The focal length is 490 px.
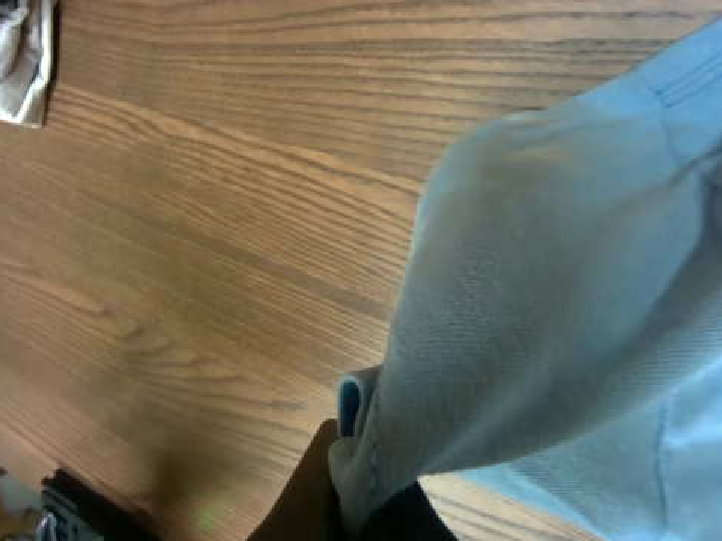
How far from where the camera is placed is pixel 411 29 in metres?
0.237

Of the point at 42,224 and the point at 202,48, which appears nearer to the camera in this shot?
the point at 202,48

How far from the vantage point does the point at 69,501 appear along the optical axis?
1.488 feet

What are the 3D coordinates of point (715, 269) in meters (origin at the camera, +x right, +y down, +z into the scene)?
(0.137, 0.000, 0.190)

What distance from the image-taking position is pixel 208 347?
0.348m

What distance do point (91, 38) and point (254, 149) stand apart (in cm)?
14.9

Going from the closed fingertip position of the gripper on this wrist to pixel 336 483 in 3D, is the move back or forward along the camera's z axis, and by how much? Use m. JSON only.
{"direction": "back", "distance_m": 0.027}

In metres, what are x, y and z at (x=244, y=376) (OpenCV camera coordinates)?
(-0.082, 0.074, 0.340)

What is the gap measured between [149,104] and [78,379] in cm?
25.8

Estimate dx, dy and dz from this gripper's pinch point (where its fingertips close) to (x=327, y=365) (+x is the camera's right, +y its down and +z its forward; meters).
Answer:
(-0.020, 0.026, 0.213)

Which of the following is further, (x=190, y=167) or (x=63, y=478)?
(x=63, y=478)

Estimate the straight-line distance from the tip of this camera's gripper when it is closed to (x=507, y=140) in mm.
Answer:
175

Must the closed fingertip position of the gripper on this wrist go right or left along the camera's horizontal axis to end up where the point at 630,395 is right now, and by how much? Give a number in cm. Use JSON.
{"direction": "right", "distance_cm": 11.1}

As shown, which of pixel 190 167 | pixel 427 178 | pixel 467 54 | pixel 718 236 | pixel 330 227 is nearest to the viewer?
pixel 718 236

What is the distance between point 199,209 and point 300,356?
0.385 ft

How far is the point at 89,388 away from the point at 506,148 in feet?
1.302

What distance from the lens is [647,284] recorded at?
0.193 m

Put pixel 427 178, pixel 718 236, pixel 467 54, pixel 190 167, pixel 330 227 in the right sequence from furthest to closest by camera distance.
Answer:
pixel 190 167, pixel 330 227, pixel 427 178, pixel 467 54, pixel 718 236

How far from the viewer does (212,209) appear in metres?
0.315

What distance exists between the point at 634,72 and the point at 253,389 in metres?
0.286

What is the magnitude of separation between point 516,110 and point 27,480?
0.594 meters

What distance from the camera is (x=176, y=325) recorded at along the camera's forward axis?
35.5 cm

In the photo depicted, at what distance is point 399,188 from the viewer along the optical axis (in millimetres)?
259

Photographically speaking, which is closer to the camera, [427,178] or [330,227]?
[427,178]

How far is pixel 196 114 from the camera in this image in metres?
0.302

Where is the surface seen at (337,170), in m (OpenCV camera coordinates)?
(-0.013, -0.056, 0.272)

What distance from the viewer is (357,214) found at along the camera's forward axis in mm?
274
